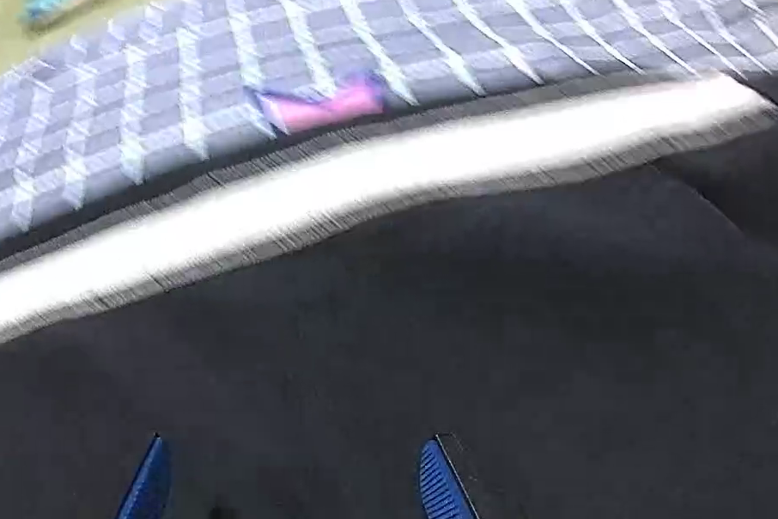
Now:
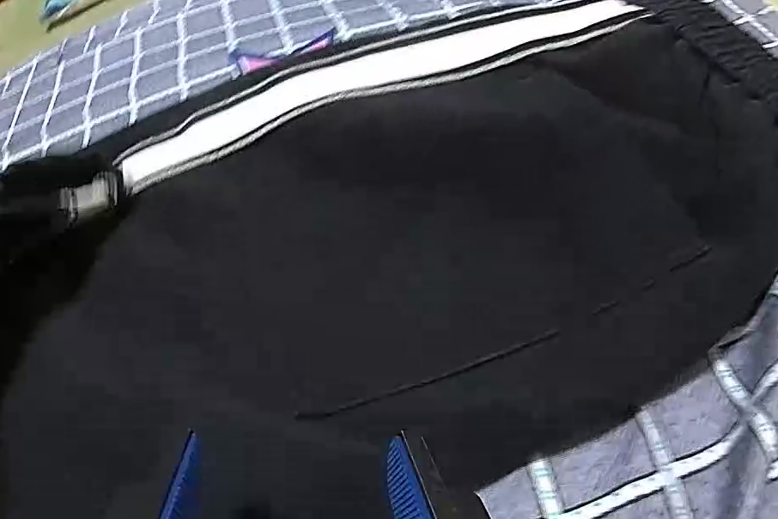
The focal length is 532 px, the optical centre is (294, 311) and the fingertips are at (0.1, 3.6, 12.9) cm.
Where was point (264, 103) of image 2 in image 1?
[314, 174]
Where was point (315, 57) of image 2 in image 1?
[373, 118]
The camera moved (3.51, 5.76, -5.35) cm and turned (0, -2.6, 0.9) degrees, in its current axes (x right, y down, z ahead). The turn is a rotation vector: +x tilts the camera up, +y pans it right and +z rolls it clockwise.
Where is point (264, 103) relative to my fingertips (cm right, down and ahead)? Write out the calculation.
Same point in image 1: (314, 174)
Lens distortion: too large to triangulate
Estimated depth ~ 28.5 cm
Right of the camera ~ -1.7 cm
Down from the camera ~ -11.8 cm
Offset = (right, down, depth) - fingertips = (-1.7, -11.8, 28.5) - (0.1, 3.6, 12.9) = (-1.8, -15.4, 15.6) cm
Between the fingers? no
